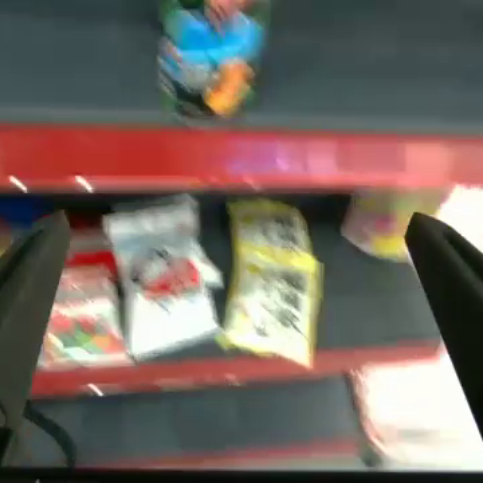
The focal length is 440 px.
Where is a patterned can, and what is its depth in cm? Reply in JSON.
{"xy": [211, 54], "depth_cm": 25.8}
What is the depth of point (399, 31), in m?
0.432
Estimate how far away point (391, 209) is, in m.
0.733
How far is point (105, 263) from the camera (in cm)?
65.9
